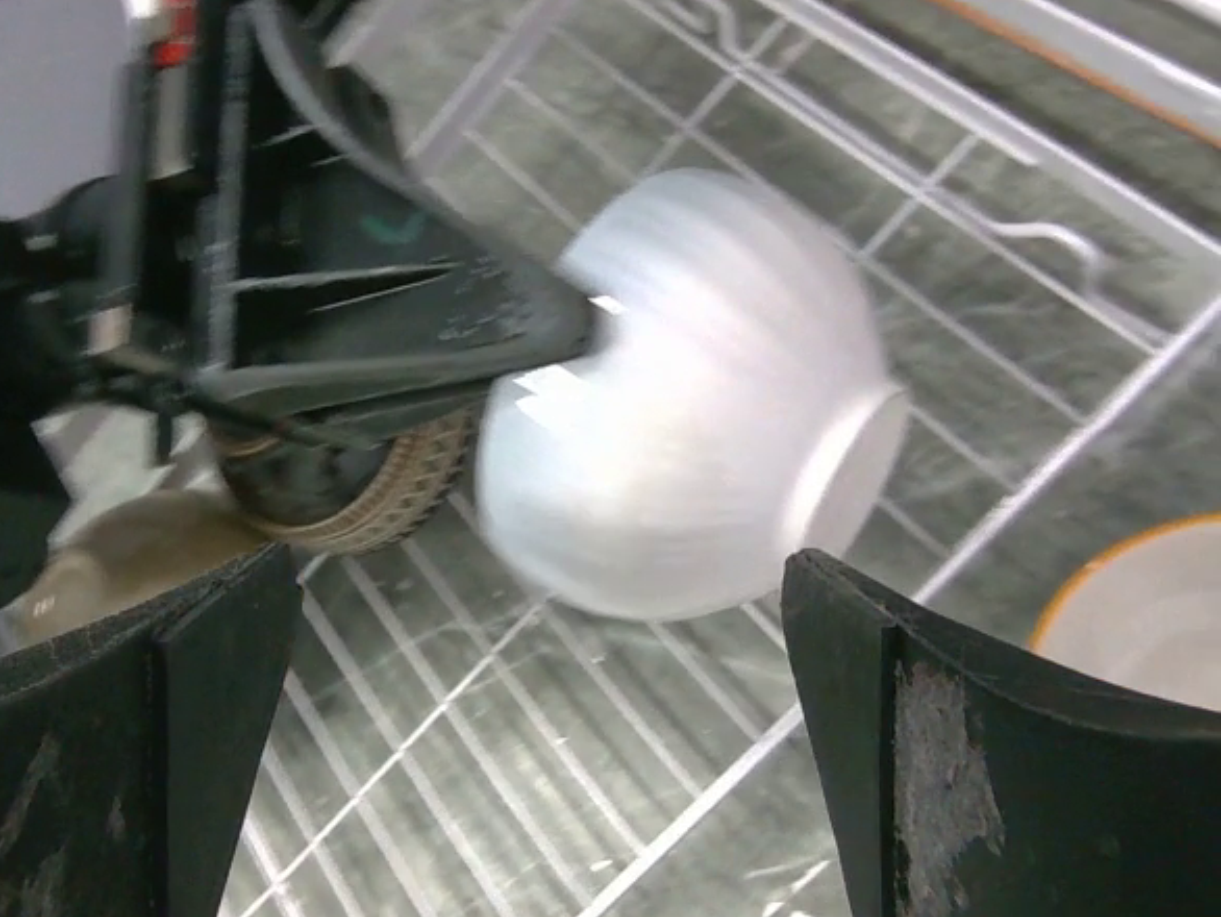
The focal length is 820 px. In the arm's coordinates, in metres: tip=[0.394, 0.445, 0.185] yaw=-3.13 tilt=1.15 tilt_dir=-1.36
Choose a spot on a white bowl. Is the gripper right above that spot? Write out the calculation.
White bowl: at (724, 436)
Where the gripper would land: (618, 571)
Error right in the picture ≈ 0.026 m
Error up in the picture ≈ 0.025 m
Picture right, in the arm's axes = (cos(yaw), sin(yaw)) = (cos(-3.13), sin(-3.13)) = (-1.000, -0.012)
Picture up, in the arm's axes = (-sin(yaw), cos(yaw)) = (0.012, -1.000)
Move = error right × picture right + error up × picture up = 0.026 × (-1.000, -0.012) + 0.025 × (0.012, -1.000) = (-0.026, -0.025) m
New position = tip + move = (0.394, 0.445) + (-0.026, -0.025) = (0.368, 0.420) m
Length of the move = √((-0.026)² + (-0.025)²) = 0.036 m
Lined up (within 0.02 m)? 0.036 ≥ 0.02, so no
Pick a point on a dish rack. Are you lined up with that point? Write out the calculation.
Dish rack: at (509, 780)
Where the gripper would land: (618, 571)
Error right in the picture ≈ -0.103 m
Error up in the picture ≈ -0.068 m
Picture right, in the arm's axes = (cos(yaw), sin(yaw)) = (cos(-3.13), sin(-3.13)) = (-1.000, -0.012)
Picture up, in the arm's axes = (-sin(yaw), cos(yaw)) = (0.012, -1.000)
Move = error right × picture right + error up × picture up = -0.103 × (-1.000, -0.012) + (-0.068) × (0.012, -1.000) = (0.102, 0.069) m
New position = tip + move = (0.394, 0.445) + (0.102, 0.069) = (0.496, 0.514) m
Length of the move = √(0.102² + 0.069²) = 0.123 m
Lined up (within 0.02 m)? 0.123 ≥ 0.02, so no
